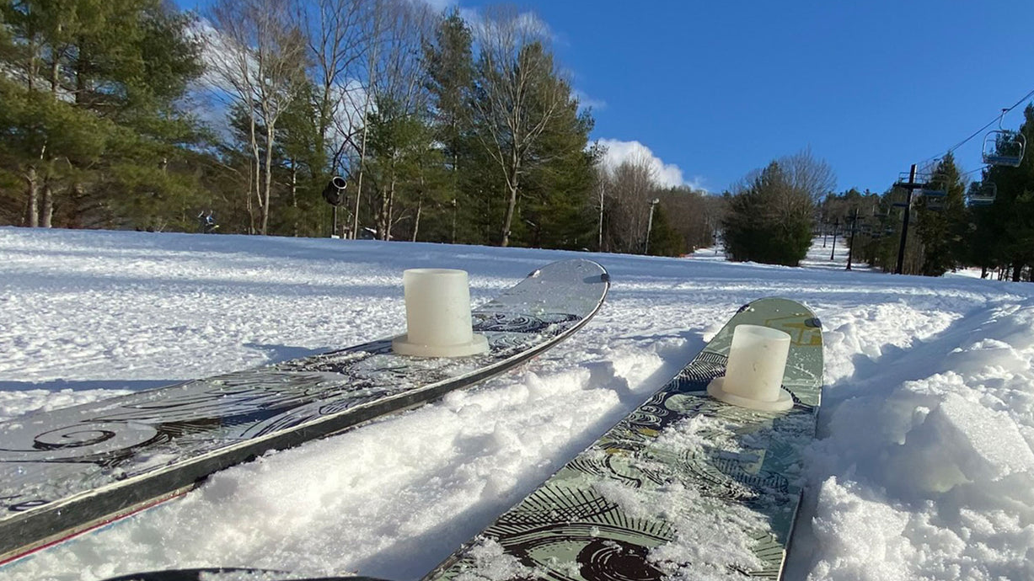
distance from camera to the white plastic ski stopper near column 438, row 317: 577 millimetres
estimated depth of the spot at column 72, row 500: 452 millimetres
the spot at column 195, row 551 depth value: 453 millimetres
